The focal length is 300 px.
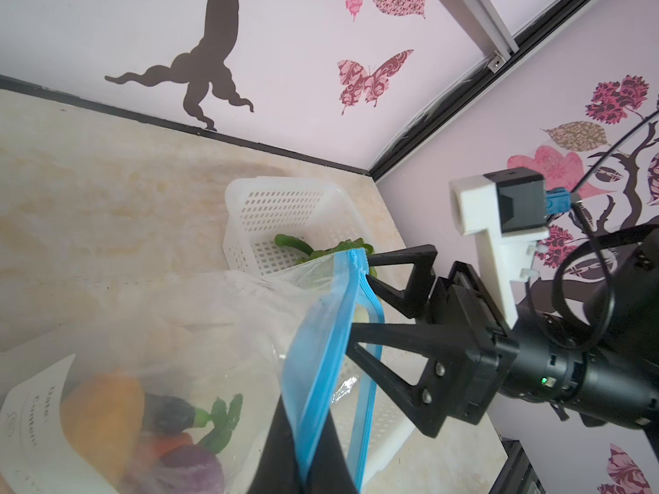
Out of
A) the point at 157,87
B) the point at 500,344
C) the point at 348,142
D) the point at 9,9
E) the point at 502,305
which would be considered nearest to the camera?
the point at 500,344

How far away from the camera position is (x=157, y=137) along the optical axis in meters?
0.444

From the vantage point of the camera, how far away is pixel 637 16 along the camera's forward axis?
1.973 ft

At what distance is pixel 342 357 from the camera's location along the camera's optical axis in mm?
97

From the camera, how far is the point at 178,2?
37.0cm

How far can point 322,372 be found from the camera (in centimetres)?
8.8

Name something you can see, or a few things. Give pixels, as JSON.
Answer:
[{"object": "zipper", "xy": [338, 344]}, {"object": "eggplant", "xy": [168, 411]}, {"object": "carrot", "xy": [168, 444]}, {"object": "white label", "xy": [29, 418]}]

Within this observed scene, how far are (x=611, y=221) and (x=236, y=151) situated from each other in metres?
0.742

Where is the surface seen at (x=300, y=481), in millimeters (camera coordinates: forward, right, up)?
(65, -7, -46)

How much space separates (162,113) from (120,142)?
0.116 m

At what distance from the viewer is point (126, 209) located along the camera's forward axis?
36.2 cm

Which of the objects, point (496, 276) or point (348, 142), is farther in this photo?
point (348, 142)

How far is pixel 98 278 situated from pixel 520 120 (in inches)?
34.27

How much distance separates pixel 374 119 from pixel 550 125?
38.1cm

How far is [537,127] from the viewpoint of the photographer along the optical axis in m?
0.708

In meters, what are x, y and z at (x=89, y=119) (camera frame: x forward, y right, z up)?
(0.377, -0.342, 0.169)

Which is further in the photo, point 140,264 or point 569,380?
point 140,264

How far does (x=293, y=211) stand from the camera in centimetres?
50.3
